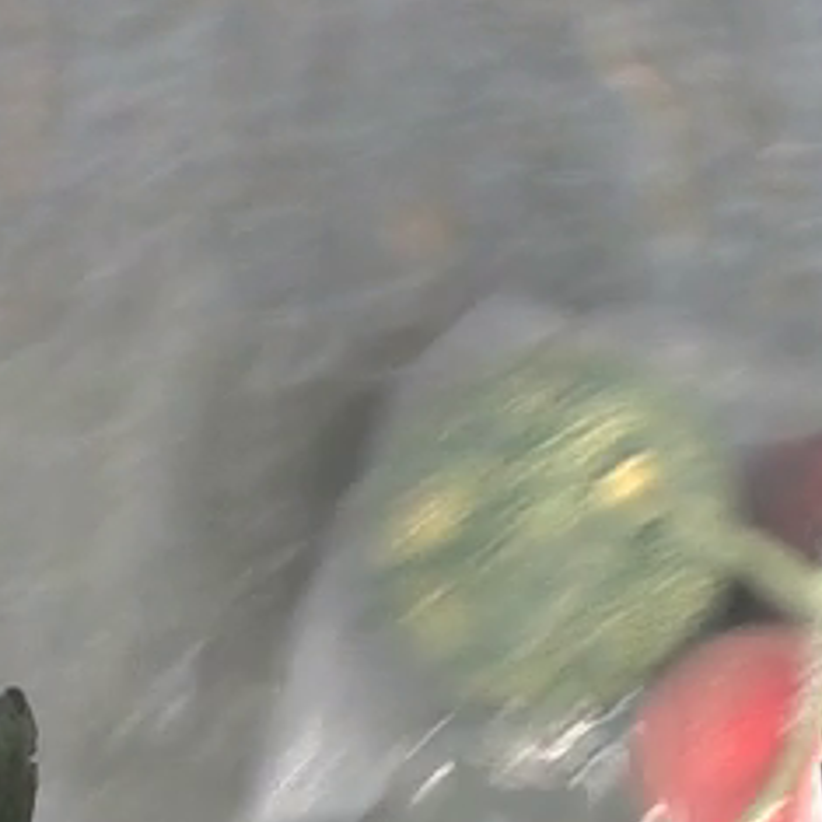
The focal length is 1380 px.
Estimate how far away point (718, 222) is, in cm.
54.7
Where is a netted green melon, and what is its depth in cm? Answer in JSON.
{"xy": [554, 536], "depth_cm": 40.4}
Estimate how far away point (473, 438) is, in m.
0.413
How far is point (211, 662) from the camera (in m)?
0.514
